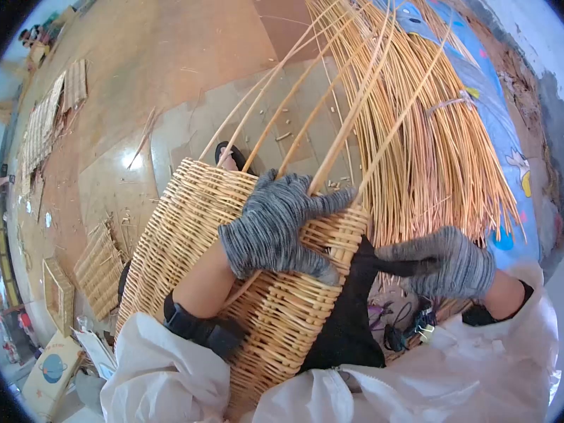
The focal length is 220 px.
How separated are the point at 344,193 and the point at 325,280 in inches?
3.66

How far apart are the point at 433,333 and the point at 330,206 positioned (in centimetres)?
29.5

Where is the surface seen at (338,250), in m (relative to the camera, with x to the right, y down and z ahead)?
(0.060, 0.041, 0.223)

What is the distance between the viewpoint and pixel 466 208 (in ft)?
1.549

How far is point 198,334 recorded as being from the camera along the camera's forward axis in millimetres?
202

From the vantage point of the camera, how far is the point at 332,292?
0.216m

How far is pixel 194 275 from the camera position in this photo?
220 millimetres

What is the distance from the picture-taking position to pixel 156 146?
0.703 m

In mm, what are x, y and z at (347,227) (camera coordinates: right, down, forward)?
(70, 17, 227)

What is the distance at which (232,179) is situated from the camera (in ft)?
1.030

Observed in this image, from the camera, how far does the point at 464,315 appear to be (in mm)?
200

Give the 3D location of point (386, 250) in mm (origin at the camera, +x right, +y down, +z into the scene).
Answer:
(107, 40, 202)

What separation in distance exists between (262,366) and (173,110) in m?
0.847

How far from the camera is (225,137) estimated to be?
73.9 cm

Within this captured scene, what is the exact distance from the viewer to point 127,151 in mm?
730
